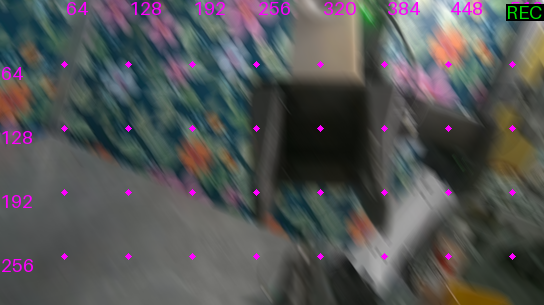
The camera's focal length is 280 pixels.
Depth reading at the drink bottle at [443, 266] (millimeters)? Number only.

691

